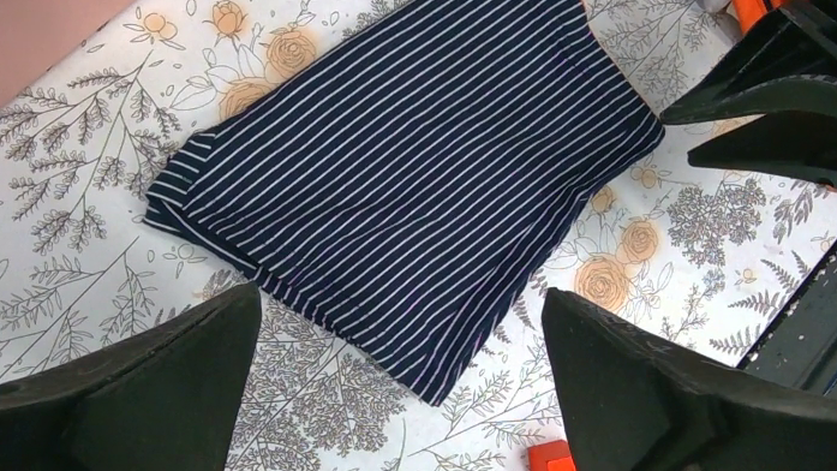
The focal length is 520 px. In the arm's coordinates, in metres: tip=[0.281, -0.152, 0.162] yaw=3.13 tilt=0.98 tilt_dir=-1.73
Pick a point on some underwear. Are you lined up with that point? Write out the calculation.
Underwear: pixel (413, 185)
Where the gripper would land if lowered vertically: (347, 294)
Gap right in the picture: about 0.037 m
Gap up in the picture: about 0.063 m
Picture right, in the arm's axes = (cos(yaw), sin(yaw)) = (cos(3.13), sin(3.13)) = (-1.000, 0.012)
Picture up, in the arm's axes = (-sin(yaw), cos(yaw)) = (-0.012, -1.000)
Move = gap right * picture right + gap up * picture up = 0.037 * (-1.000, 0.012) + 0.063 * (-0.012, -1.000) = (-0.038, -0.063) m
Target = tip + move = (0.281, -0.152) + (-0.038, -0.063) = (0.243, -0.215) m
Length of the move = sqrt((-0.038)^2 + (-0.063)^2) = 0.074 m
Lined up (within 0.02 m)? 0.074 >= 0.02, so no
